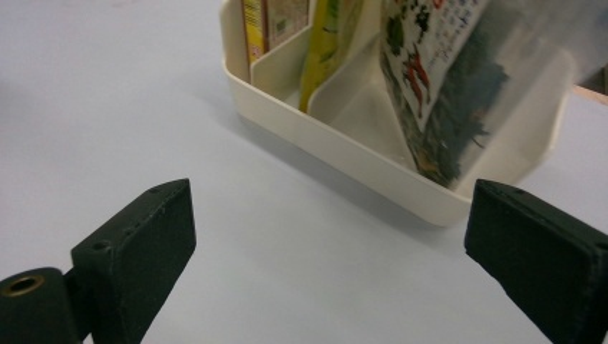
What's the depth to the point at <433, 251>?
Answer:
222 mm
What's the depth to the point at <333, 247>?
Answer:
217 mm
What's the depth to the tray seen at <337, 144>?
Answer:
220 mm
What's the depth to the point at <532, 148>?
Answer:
185 mm
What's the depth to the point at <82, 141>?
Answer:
253 mm
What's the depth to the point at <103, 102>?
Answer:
282 mm
